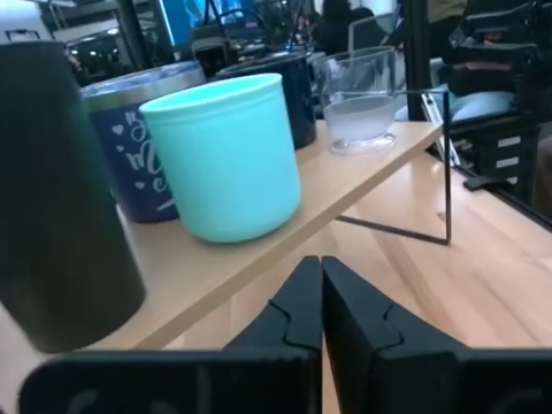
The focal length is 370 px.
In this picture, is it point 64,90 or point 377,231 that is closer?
point 64,90

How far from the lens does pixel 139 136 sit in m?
0.265

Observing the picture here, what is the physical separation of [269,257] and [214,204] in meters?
0.046

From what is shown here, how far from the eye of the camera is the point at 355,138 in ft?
1.102

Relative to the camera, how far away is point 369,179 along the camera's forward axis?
0.291m

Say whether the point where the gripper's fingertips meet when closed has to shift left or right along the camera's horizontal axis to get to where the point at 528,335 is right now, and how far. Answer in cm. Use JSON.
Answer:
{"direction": "right", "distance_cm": 19.6}

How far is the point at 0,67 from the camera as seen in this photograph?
0.131m

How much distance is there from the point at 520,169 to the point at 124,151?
0.788 metres

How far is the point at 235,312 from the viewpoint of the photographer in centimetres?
40.6

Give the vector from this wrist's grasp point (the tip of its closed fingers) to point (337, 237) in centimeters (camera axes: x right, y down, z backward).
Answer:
(7.0, 2.1, -39.4)

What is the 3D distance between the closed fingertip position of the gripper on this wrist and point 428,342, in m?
0.051

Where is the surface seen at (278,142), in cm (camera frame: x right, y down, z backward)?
(0.2, -3.8, -21.7)

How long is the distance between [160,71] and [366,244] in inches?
12.20

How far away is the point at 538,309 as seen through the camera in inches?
12.61

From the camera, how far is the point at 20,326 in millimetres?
176

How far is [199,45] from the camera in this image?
1.832ft

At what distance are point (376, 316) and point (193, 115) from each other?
153 millimetres

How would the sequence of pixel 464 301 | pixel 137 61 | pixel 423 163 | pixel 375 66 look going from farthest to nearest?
pixel 137 61, pixel 423 163, pixel 464 301, pixel 375 66

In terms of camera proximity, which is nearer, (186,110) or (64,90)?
(64,90)

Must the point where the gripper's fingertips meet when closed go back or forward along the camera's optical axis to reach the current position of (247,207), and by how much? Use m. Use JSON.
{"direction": "forward", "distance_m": 0.114}

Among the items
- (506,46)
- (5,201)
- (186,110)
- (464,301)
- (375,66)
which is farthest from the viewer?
(506,46)

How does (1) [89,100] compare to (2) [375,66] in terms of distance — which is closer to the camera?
(1) [89,100]

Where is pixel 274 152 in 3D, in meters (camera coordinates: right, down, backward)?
(-0.001, -0.032, -0.216)

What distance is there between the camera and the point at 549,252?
0.384 m

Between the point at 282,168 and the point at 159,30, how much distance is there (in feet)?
3.423

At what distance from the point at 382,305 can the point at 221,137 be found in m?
0.146

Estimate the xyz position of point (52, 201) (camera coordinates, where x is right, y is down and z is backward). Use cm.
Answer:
(-9.3, -0.2, -15.7)
